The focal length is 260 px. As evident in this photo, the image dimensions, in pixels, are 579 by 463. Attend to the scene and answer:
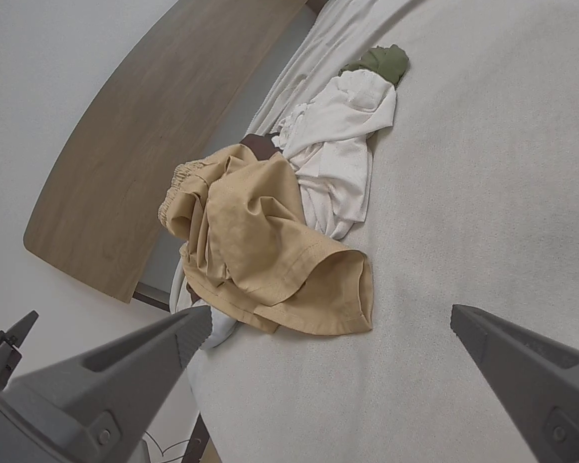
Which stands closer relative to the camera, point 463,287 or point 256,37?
point 463,287

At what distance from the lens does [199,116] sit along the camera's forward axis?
78.1 cm

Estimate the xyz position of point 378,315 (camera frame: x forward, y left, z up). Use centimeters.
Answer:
(20.6, -7.1, -7.1)

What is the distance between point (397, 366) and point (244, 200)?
0.197 metres

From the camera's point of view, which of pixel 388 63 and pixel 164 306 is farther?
pixel 164 306

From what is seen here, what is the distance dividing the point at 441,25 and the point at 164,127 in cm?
79.0

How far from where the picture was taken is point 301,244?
256 mm

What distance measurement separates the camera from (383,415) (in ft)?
0.547

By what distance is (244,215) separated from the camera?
0.259 m

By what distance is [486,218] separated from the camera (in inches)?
6.03

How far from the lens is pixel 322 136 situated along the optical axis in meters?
0.291

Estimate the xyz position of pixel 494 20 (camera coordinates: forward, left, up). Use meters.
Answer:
(0.171, -0.230, 0.232)

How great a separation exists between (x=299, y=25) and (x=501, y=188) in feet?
3.897

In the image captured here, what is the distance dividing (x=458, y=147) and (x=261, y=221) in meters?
0.202

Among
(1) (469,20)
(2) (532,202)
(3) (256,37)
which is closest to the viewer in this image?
(2) (532,202)

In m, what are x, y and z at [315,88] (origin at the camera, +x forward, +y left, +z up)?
(0.491, -0.049, 0.301)

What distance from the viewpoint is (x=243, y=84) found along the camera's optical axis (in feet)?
2.692

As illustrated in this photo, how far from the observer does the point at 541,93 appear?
126 millimetres

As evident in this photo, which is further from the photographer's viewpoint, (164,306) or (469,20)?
(164,306)

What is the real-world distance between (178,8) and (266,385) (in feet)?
3.572

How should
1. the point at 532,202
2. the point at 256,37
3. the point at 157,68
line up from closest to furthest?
the point at 532,202, the point at 157,68, the point at 256,37

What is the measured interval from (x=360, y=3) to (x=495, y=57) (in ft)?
1.985

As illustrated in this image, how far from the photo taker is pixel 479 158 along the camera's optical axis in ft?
0.551
